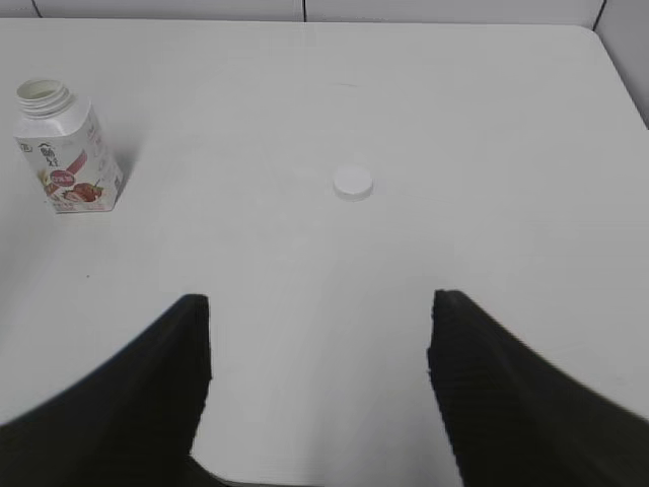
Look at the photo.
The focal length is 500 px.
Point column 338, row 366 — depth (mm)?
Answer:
374 mm
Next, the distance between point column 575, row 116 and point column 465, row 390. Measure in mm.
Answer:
539 mm
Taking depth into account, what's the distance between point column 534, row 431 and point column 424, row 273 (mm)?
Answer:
361 mm
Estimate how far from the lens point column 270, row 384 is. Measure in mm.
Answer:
366 mm
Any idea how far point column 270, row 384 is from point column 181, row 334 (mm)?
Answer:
285 mm
